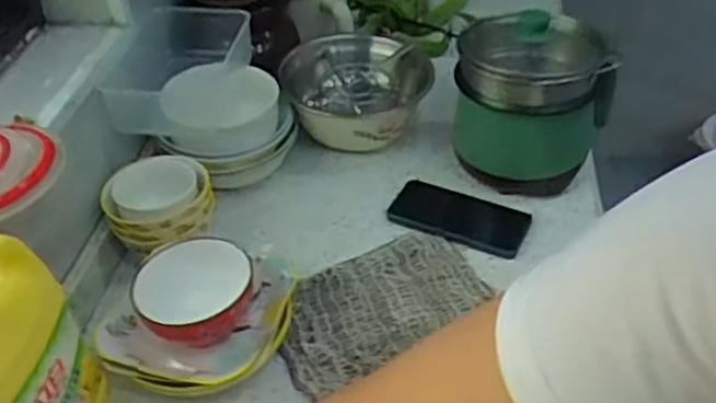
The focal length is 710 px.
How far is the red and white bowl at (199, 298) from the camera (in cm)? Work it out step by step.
Edge pixels: (129, 292), (253, 291)
True size ≈ 12.1 cm
Apparent size = √((253 - 129)² + (292 - 291)²) = 124 px
Depth = focal length × true size / apparent size = 710 × 12.1 / 124 = 69.3 cm
